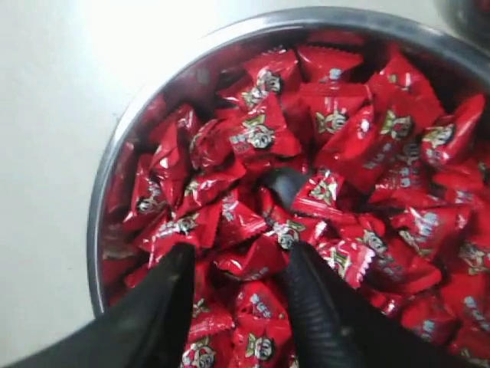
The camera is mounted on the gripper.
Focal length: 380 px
**Question:** How far sideways, vertically and forward or back is the red candy near column 324, row 64 from the tool tip?
**Answer:** right by 3.8 cm, up by 5.6 cm, forward by 7.5 cm

**Question:** For alignment with the cartoon-face candy near column 261, row 348, how should the TCP move sideways and vertically in the tool frame?
**Answer:** right by 0.9 cm, down by 7.4 cm

**Question:** Hand frame: the bowl near column 456, row 68's up/down offset from the tool axis?
**Answer:** up by 5.7 cm

**Question:** If the hand keeps moving straight where it points, how far until the fingertips are level with the bowl near column 456, row 68?
**Answer:** 4.0 cm

**Question:** Let me know the depth of the cartoon-face candy near column 261, row 348.
**Answer:** 18.4 cm

**Question:** Which way is the bowl near column 456, row 68, left or right of the gripper jaws?
**Answer:** right

